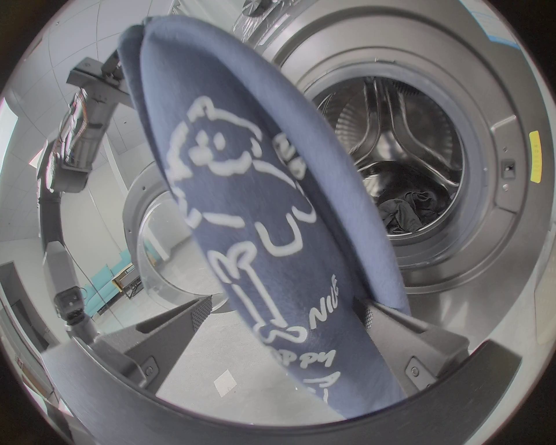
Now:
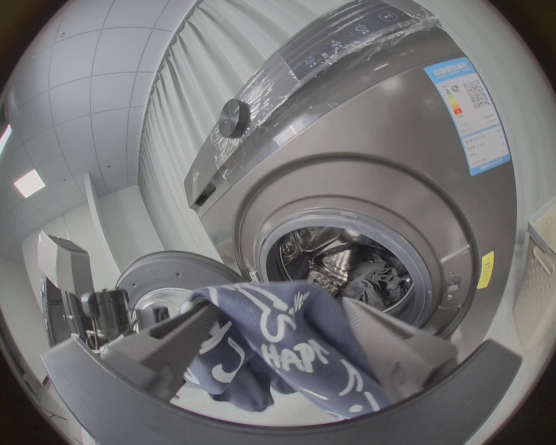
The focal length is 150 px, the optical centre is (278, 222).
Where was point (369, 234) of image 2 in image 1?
[409, 80]
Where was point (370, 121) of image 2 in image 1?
out of view
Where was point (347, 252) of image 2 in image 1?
[378, 177]
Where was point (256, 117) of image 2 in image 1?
out of view
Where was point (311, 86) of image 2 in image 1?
out of view
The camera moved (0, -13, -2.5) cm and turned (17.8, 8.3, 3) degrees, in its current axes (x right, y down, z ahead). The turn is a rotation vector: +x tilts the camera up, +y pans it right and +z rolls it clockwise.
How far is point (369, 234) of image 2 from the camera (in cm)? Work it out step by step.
In image 1: (409, 80)
Lens distortion: too large to triangulate
Depth by eye ≈ 16.4 cm
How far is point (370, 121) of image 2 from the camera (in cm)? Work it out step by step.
In image 1: out of view, so can't triangulate
Depth by eye ≈ 11.6 cm
